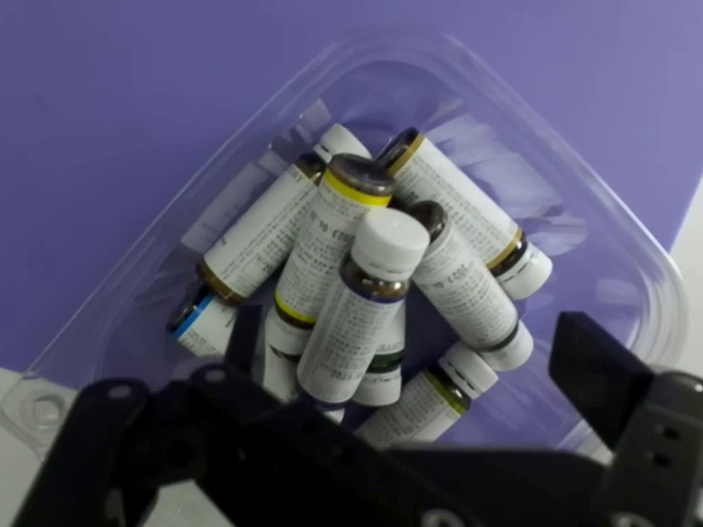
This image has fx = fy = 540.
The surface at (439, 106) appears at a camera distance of 21.8 centimeters.
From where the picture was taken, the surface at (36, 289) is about 21.5 centimeters away.
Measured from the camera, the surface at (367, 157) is 19.8 centimeters away.
